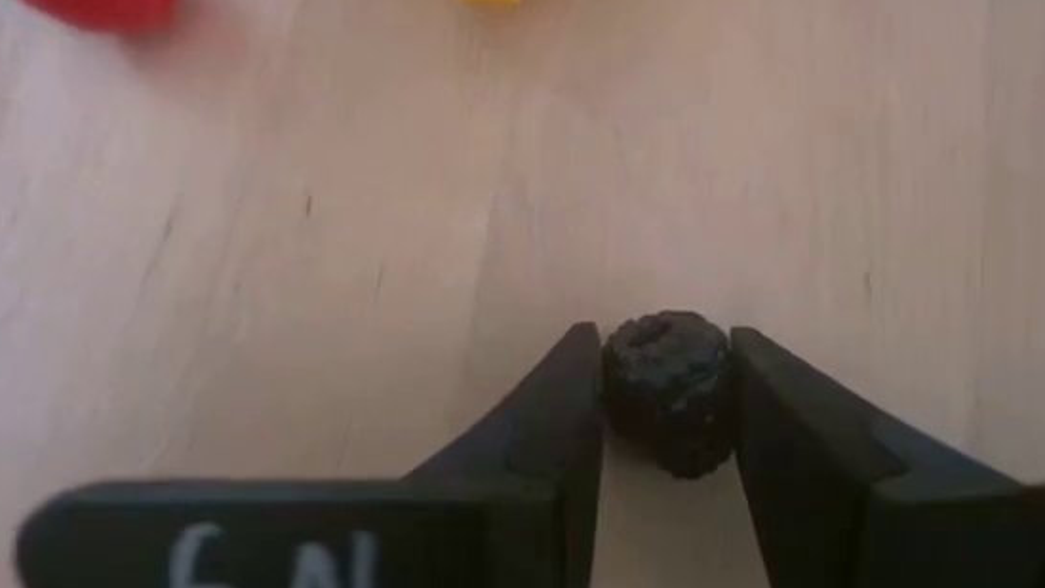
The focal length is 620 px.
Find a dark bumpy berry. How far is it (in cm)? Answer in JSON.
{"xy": [669, 387], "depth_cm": 9.5}
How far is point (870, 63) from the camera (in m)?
0.130
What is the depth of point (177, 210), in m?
0.115
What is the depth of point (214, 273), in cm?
11.3
